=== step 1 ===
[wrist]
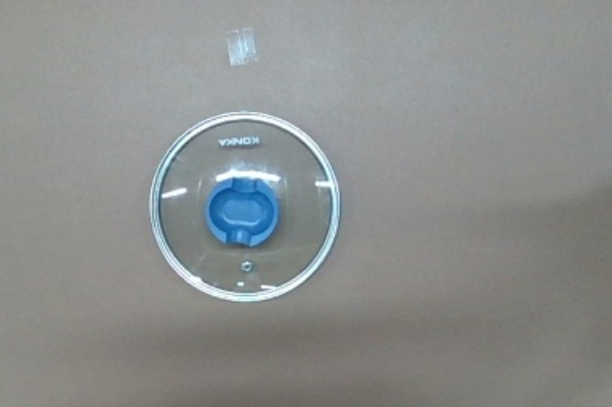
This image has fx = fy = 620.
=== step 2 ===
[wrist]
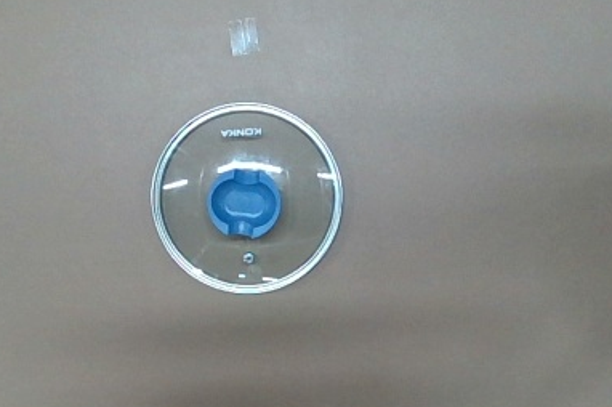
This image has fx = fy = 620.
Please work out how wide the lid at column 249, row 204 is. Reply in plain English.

It's about 17.0 cm across.

